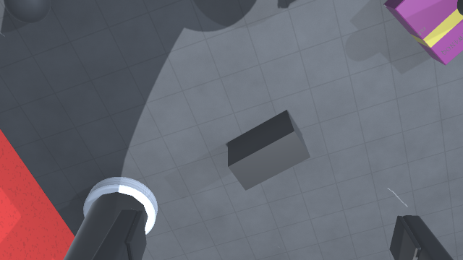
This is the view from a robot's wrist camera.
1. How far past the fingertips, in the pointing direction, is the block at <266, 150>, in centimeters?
25.4 centimeters
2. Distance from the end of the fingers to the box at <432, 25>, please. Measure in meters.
0.333 meters
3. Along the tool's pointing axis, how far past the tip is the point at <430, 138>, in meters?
0.317 meters
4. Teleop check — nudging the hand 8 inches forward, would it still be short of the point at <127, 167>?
yes
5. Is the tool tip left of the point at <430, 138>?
yes
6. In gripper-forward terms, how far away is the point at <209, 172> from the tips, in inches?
12.1 inches
